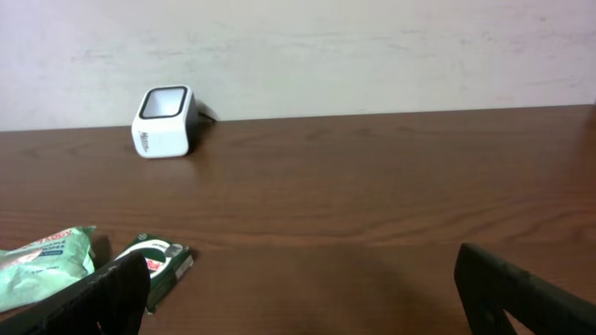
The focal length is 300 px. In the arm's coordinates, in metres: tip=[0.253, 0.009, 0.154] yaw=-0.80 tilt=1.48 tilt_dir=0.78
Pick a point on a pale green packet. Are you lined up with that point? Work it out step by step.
Pale green packet: pixel (48, 264)
Going straight down, the gripper lands: below the picture
Offset right in the picture ≈ -0.237 m
Offset up in the picture ≈ 0.125 m
Picture right, in the arm's axes = (cos(yaw), sin(yaw)) = (cos(-0.80), sin(-0.80)) = (0.697, -0.717)
Picture up, in the arm's axes = (-sin(yaw), cos(yaw)) = (0.717, 0.697)
Move = offset right × picture right + offset up × picture up = -0.237 × (0.697, -0.717) + 0.125 × (0.717, 0.697) = (-0.076, 0.257) m
Goal = tip + move = (0.253, 0.009) + (-0.076, 0.257) = (0.177, 0.266) m
Length of the move = √((-0.076)² + 0.257²) = 0.268 m
Lined up (within 0.02 m)? 0.268 ≥ 0.02, so no
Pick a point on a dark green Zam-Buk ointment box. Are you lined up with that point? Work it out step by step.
Dark green Zam-Buk ointment box: pixel (169, 257)
Going straight down, the gripper lands: below the picture
Offset right in the picture ≈ -0.130 m
Offset up in the picture ≈ 0.137 m
Picture right, in the arm's axes = (cos(yaw), sin(yaw)) = (cos(-0.80), sin(-0.80)) = (0.697, -0.717)
Picture up, in the arm's axes = (-sin(yaw), cos(yaw)) = (0.717, 0.697)
Move = offset right × picture right + offset up × picture up = -0.130 × (0.697, -0.717) + 0.137 × (0.717, 0.697) = (0.008, 0.189) m
Goal = tip + move = (0.253, 0.009) + (0.008, 0.189) = (0.261, 0.198) m
Length of the move = √(0.008² + 0.189²) = 0.189 m
Lined up (within 0.02 m)? 0.189 ≥ 0.02, so no
